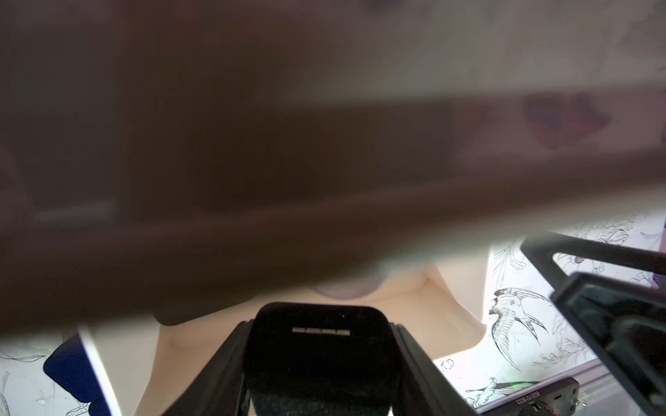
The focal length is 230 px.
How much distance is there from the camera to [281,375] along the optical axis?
0.071 metres

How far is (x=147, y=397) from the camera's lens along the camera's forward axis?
124mm

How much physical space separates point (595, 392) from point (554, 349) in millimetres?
122

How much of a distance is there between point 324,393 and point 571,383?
1.826 feet

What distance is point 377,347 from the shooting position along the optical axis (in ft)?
0.242

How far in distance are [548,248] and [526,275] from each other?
0.808 ft

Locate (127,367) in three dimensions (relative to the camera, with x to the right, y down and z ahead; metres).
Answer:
(-0.094, 0.074, 0.113)

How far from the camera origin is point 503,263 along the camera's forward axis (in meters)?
0.318

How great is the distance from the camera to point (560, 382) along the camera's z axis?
0.383m

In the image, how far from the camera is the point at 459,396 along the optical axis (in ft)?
0.204

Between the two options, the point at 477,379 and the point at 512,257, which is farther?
the point at 477,379

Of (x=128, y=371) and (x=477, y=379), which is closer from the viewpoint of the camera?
(x=128, y=371)

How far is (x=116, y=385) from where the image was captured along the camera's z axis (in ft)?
0.338

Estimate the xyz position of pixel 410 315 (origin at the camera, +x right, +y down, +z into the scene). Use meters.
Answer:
(0.067, 0.080, 0.177)

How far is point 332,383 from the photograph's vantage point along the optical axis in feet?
0.234

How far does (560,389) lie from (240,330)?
0.560 metres

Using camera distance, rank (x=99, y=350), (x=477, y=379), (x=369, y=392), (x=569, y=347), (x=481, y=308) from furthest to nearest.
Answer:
(x=569, y=347) > (x=477, y=379) > (x=481, y=308) > (x=99, y=350) > (x=369, y=392)

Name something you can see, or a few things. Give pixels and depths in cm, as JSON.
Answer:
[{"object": "black brooch box", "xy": [321, 360], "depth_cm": 7.2}]
